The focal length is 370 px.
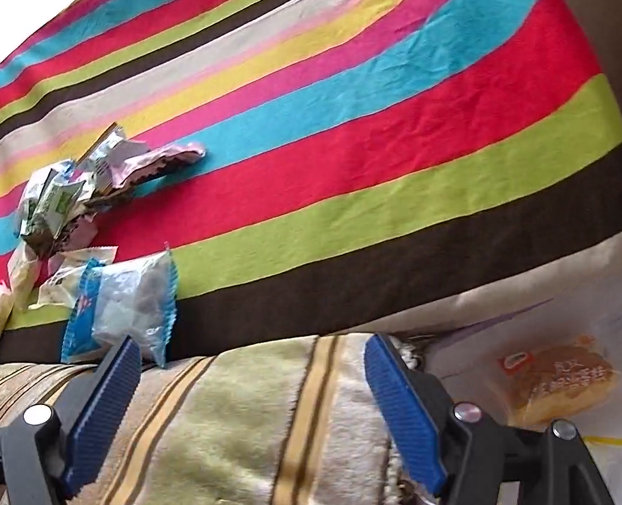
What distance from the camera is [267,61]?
0.34 meters

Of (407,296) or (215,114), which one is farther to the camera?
(215,114)

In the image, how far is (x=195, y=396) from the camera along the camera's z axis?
159mm

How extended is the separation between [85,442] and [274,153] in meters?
0.24

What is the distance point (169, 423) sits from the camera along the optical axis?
14.4cm

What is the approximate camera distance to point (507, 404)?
217 millimetres

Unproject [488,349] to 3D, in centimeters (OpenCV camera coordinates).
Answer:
(12.8, 6.8, 23.4)

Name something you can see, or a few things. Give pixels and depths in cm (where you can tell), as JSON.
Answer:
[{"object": "wrapped bun", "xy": [559, 379]}, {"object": "blue packet", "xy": [124, 308], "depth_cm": 19.8}]

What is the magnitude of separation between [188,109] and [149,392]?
0.965ft

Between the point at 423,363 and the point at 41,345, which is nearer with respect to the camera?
the point at 423,363

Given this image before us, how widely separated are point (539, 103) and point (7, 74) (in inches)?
33.14

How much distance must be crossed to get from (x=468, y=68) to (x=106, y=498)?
335 millimetres

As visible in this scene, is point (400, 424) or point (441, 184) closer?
point (400, 424)

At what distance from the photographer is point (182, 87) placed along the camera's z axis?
37.4 centimetres

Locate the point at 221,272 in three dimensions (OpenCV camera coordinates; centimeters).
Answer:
(-5.7, 1.3, 23.0)

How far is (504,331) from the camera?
0.22 m

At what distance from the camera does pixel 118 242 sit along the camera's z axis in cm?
27.7

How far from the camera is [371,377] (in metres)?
0.11
